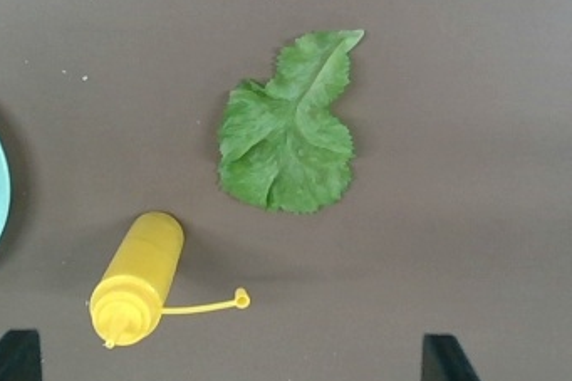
Reading the scene right to left like a line of text, which comes first, the yellow squeeze bottle at (130, 296) or the leaf at (286, 148)? Answer: the leaf
If a robot wrongly reported which side of the yellow squeeze bottle at (130, 296) the leaf at (286, 148) is on, what did it report, right or left? Answer: left
